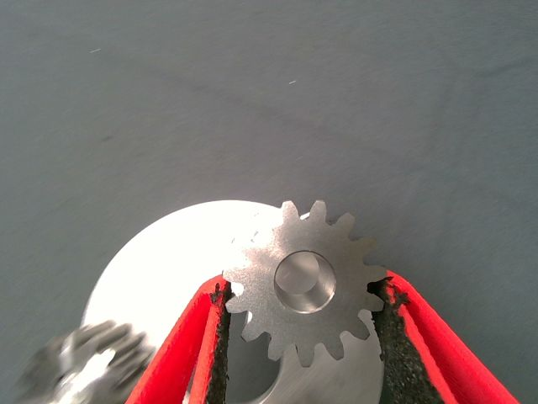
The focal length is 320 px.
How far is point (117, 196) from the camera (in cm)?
16.5
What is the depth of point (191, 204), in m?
0.162
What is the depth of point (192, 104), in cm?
16.8
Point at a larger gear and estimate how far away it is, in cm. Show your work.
Location: (305, 302)
Endpoints: (260, 245), (366, 337)
Apparent size = √((366 - 260)² + (337 - 245)²) = 140 px
True size ≈ 3.4 cm
Distance = focal length · true size / apparent size = 320 · 3.4 / 140 = 7.8 cm
